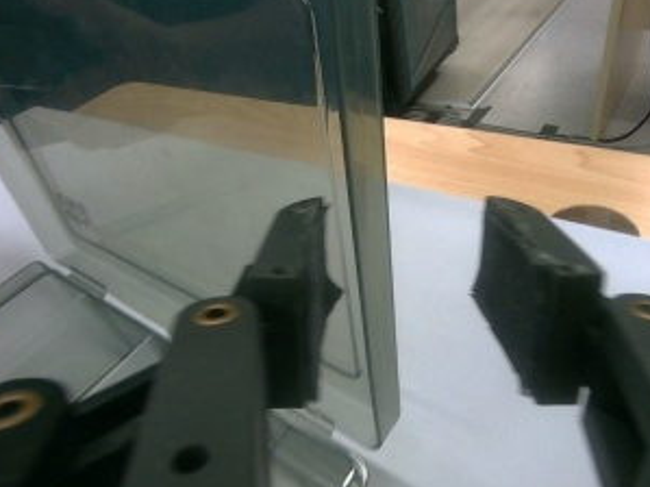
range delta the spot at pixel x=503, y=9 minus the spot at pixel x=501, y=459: 2.160 m
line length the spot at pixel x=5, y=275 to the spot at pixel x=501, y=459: 0.306 m
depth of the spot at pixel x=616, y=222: 0.251 m
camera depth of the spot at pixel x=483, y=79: 1.838 m
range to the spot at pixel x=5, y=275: 0.313 m
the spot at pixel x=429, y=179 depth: 0.321 m
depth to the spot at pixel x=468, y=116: 1.670 m
